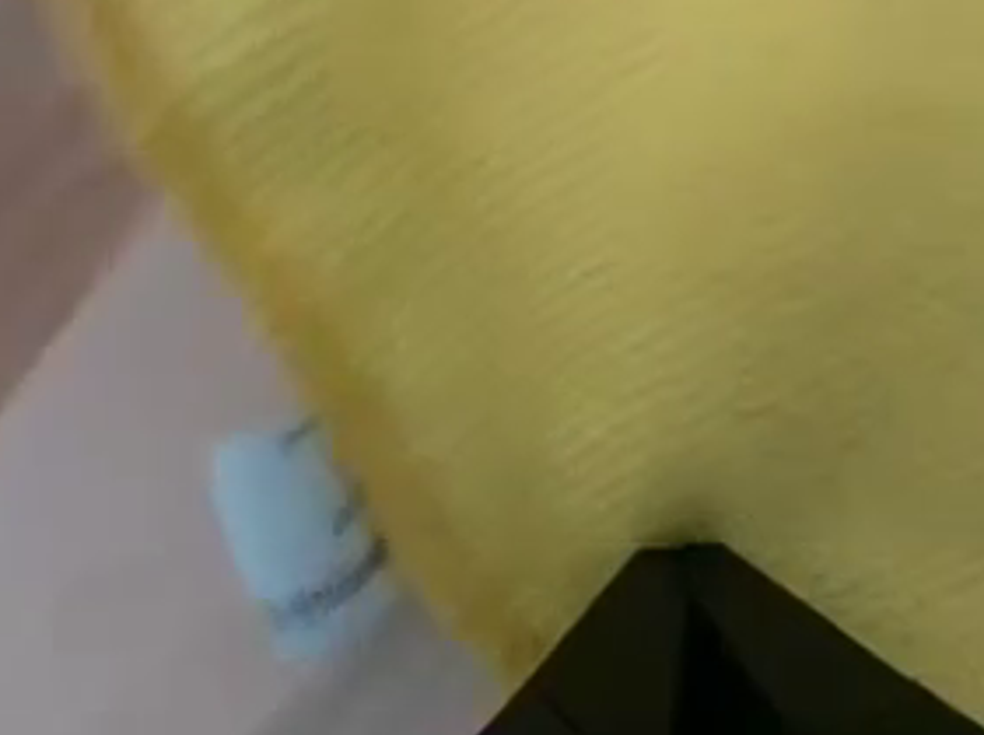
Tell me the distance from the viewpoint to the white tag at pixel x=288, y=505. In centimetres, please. 11.1 cm from the camera.
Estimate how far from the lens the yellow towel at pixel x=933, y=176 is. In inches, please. 3.8 in or so.
